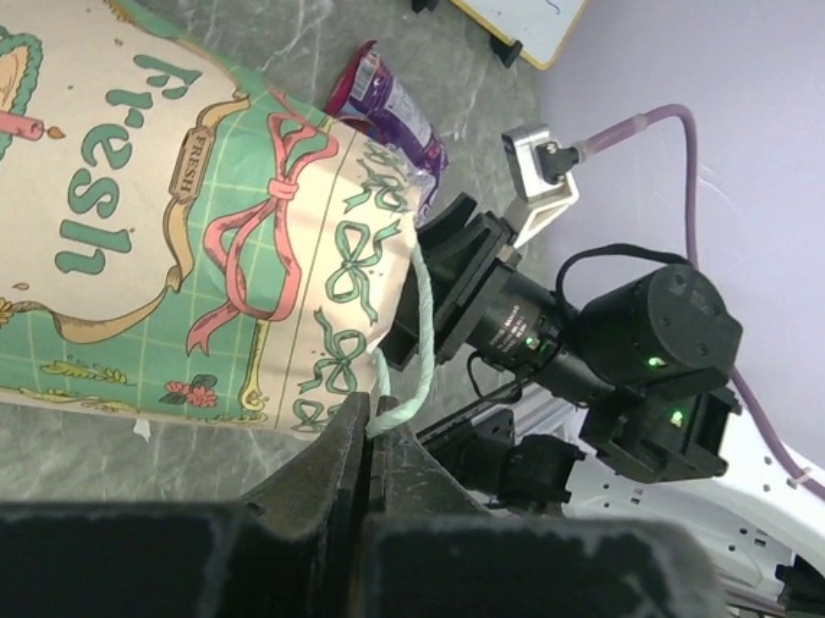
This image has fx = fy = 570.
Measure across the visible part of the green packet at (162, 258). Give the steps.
Physical span ≈ 13.7 cm
Edges: (146, 417), (185, 34)
Span in the image = sqrt((185 - 146)^2 + (417 - 34)^2) = 385 px
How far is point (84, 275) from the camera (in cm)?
18.0
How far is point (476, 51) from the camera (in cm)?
65.5
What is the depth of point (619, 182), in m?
0.768
